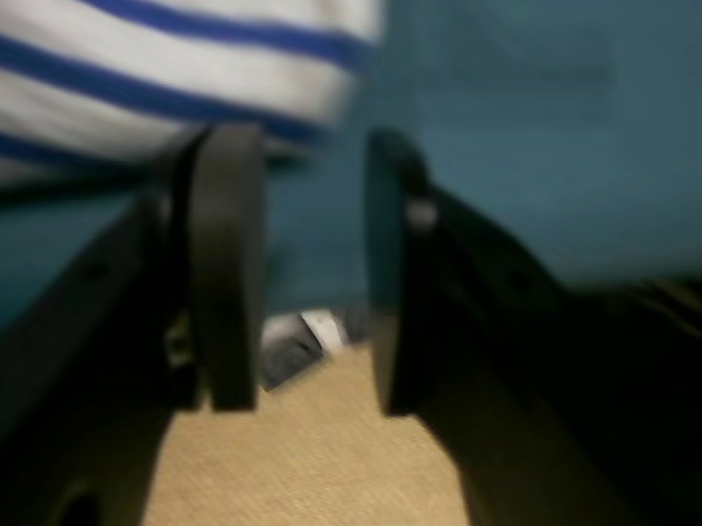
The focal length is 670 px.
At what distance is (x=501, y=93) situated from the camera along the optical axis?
14.6 cm

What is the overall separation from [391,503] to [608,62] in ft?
2.99

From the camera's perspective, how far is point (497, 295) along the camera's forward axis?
3.02 inches

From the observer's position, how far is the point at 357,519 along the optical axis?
38.21 inches

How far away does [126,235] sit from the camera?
3.35 inches

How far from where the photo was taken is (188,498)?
92.5 centimetres

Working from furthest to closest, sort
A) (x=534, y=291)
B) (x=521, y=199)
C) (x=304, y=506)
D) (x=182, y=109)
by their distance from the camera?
(x=304, y=506), (x=521, y=199), (x=182, y=109), (x=534, y=291)

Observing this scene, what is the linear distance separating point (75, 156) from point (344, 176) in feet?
0.18

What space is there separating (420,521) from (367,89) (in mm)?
942

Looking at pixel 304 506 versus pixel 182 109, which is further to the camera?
pixel 304 506

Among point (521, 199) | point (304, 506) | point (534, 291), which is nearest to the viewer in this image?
point (534, 291)

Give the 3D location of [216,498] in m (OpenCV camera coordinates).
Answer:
(-0.187, 0.322, 0.930)

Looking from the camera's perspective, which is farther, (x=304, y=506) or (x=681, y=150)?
(x=304, y=506)

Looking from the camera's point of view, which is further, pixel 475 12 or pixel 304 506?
pixel 304 506

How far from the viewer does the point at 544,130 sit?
0.15m

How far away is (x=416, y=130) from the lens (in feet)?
0.47

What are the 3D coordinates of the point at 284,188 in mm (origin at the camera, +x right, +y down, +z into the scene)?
(-15, -16, 143)

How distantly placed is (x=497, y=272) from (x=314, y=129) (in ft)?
0.21

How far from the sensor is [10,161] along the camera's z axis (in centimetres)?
12.2

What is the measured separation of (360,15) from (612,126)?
0.06 m

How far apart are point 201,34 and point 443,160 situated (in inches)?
2.29

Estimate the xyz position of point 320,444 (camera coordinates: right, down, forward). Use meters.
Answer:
(-0.044, 0.249, 0.941)

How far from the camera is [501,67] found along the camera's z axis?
0.477ft
